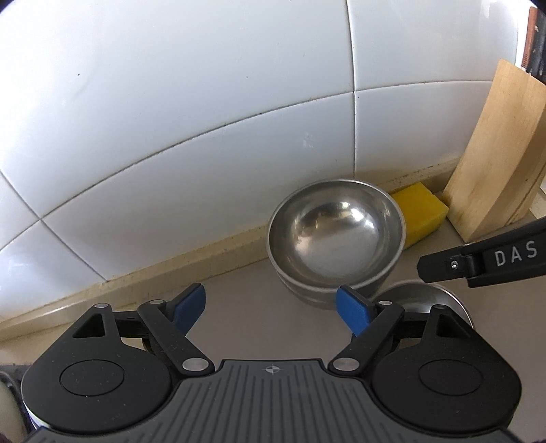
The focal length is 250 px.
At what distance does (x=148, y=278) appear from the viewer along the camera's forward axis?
10.65 inches

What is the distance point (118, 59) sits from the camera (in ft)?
0.397

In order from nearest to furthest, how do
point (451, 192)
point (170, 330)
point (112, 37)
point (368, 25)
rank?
1. point (170, 330)
2. point (112, 37)
3. point (368, 25)
4. point (451, 192)

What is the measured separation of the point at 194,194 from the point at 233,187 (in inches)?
1.46

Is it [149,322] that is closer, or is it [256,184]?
[149,322]

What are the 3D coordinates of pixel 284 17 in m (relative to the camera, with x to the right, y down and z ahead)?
(0.009, -0.147, 0.132)

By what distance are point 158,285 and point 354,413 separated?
0.941 feet

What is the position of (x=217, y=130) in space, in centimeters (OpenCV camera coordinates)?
(-4.2, -7.7, 18.7)

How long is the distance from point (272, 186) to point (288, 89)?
97mm

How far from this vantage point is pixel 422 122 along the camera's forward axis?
228 millimetres

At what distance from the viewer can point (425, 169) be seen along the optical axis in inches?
11.21

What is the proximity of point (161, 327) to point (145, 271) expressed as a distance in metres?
0.230

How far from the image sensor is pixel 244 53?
0.483ft

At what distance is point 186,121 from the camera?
17.4 cm

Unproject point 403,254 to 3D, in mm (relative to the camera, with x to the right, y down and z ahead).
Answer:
(152, 30, 264)

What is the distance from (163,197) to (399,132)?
245 mm

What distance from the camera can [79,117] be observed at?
0.138m

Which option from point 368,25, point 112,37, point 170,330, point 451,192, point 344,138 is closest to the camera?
point 170,330

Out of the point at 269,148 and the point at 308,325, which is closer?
the point at 269,148

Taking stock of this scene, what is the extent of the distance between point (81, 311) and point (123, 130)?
0.281 meters

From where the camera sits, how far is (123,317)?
0.272 ft

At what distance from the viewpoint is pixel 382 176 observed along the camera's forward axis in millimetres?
273

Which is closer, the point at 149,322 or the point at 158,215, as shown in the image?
the point at 149,322
